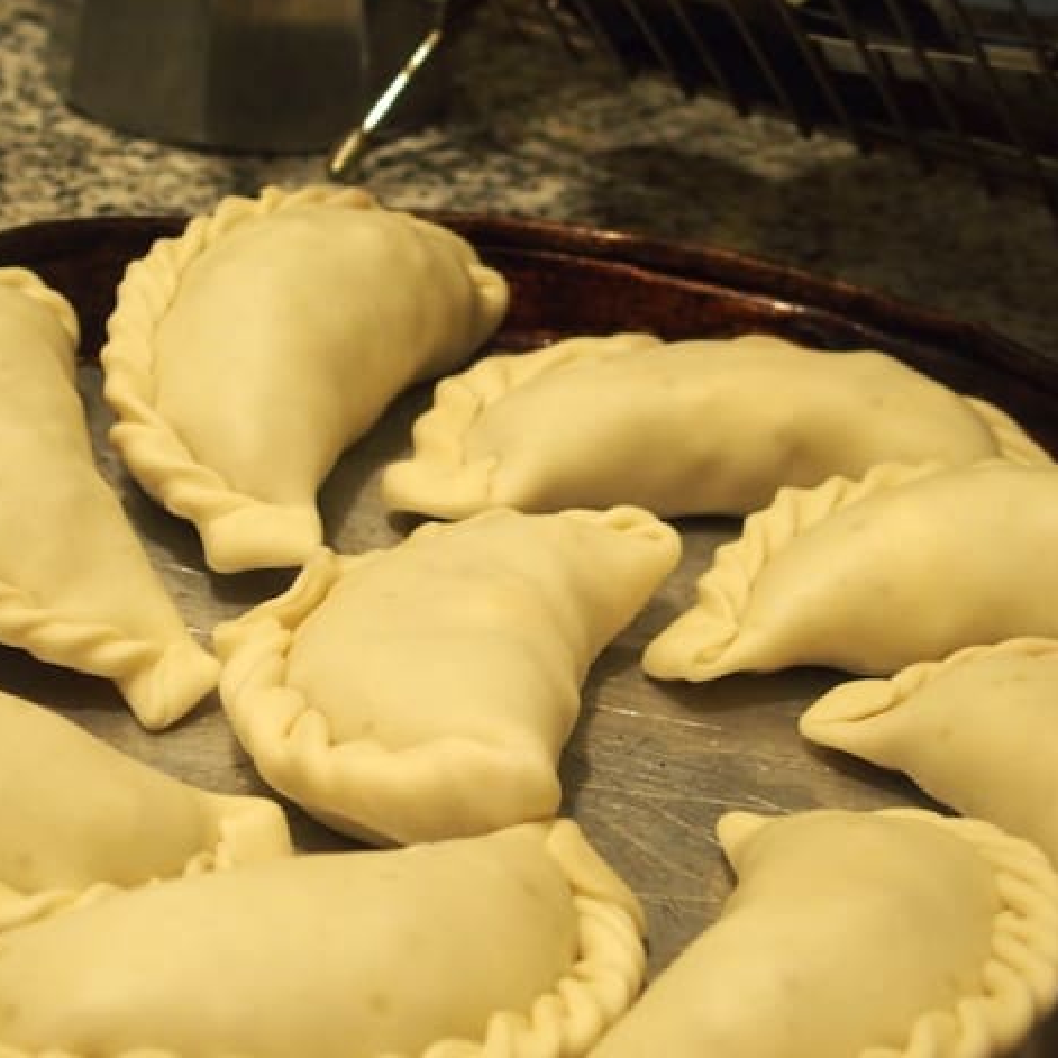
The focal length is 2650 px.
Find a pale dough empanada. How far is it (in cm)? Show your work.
Location: (679, 427)
Edges: (387, 468), (1038, 445)
Apparent span = √((1038 - 387)² + (468 - 445)²) = 651 px
True span ≈ 12.5 cm
Depth = focal length × true span / apparent span = 2650 × 12.5 / 651 = 50.9 cm
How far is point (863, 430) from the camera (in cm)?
50.7
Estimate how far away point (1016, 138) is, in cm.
52.4
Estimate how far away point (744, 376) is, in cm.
51.0
